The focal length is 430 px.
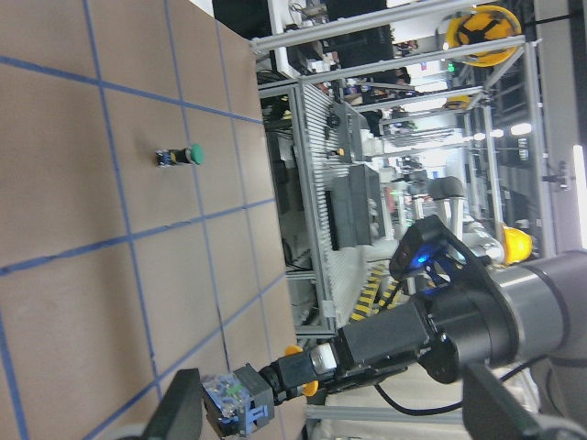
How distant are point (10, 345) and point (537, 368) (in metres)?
0.55

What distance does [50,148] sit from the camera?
54.6cm

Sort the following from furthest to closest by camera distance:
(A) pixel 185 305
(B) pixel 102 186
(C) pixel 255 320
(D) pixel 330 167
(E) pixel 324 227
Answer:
(D) pixel 330 167 → (E) pixel 324 227 → (C) pixel 255 320 → (A) pixel 185 305 → (B) pixel 102 186

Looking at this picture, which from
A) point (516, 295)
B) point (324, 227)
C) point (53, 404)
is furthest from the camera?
point (324, 227)

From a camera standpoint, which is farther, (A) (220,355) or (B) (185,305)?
(A) (220,355)

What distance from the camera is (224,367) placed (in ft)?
3.02

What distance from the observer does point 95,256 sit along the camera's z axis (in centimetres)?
59.9

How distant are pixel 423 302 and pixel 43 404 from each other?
1.476 feet

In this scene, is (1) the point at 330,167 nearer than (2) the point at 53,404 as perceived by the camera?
No

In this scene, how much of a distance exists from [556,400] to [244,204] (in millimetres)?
809

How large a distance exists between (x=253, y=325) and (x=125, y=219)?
1.753 ft

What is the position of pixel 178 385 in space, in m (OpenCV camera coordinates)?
(-0.036, 0.049, 0.125)

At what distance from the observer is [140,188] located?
2.325 feet

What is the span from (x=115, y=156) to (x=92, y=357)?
0.963 feet

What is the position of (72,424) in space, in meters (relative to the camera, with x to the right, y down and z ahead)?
(-0.283, 0.256, 0.530)

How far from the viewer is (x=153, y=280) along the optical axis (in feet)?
2.35

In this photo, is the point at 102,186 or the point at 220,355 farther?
the point at 220,355

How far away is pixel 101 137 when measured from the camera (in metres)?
0.63

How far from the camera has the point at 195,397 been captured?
0.428 ft

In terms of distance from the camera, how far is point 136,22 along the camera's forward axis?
73.1cm

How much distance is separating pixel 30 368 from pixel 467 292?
1.564ft

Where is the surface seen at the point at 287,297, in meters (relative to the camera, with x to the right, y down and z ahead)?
(-0.042, 0.248, 1.355)

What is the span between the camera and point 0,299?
463mm
